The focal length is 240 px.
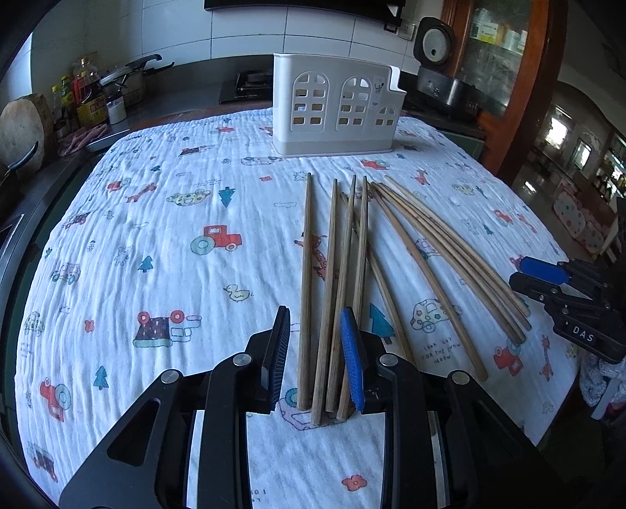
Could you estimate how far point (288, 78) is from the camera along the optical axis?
0.23m

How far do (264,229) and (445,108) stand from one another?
1054 mm

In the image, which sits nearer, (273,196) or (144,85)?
(273,196)

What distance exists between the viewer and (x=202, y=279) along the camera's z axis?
17.1 cm

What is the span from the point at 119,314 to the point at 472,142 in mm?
1200

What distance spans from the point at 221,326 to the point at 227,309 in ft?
0.05

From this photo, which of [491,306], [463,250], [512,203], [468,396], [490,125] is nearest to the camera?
[468,396]

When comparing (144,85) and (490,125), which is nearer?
(144,85)

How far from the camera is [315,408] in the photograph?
0.12 meters

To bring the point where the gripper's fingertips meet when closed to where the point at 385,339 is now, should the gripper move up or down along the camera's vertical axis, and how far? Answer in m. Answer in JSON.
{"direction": "down", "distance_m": 0.025}

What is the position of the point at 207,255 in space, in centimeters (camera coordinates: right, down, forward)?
(-8.9, 0.2, 18.6)

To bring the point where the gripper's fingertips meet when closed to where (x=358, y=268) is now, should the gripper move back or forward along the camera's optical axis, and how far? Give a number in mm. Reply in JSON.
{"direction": "forward", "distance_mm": 52}

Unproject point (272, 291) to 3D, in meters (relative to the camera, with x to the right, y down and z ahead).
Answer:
(-0.031, 0.028, 0.171)

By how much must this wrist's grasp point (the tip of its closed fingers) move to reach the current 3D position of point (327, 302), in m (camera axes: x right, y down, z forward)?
(0.008, 0.000, 0.034)

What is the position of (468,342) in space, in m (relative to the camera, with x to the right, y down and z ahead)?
(0.116, 0.068, 0.148)

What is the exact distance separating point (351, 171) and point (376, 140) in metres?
0.10

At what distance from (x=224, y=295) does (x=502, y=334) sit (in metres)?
0.24

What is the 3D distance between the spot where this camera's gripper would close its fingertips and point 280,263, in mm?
69

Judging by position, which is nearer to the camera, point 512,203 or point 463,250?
point 463,250

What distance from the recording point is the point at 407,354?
0.14 meters

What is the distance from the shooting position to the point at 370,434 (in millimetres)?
112

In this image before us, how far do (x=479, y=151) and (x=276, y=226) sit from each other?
3.675 feet

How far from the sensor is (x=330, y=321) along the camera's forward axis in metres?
0.16

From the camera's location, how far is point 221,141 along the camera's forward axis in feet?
1.10

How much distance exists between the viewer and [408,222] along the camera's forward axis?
0.24 m

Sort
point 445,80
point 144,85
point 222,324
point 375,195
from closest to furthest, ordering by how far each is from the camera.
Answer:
point 222,324
point 375,195
point 144,85
point 445,80

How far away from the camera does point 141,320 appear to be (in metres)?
0.14
